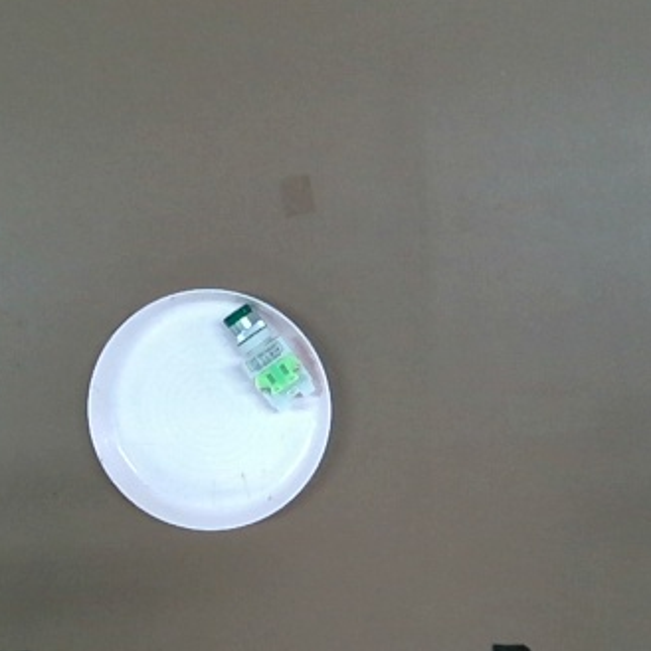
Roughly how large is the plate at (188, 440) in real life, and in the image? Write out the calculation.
Real size ≈ 18.6 cm
Opposite edges: (88, 409), (331, 409)
Size in the image = 331 - 88 = 243 px
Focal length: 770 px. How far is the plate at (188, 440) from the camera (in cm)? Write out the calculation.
Depth = focal length · real size / size in the image = 770 · 18.6 / 243 = 58.9 cm
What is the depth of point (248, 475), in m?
0.600
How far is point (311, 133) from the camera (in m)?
0.585
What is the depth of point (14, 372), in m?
0.597
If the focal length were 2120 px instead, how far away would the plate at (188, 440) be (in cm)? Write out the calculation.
Depth = focal length · real size / size in the image = 2120 · 18.6 / 243 = 162.3 cm
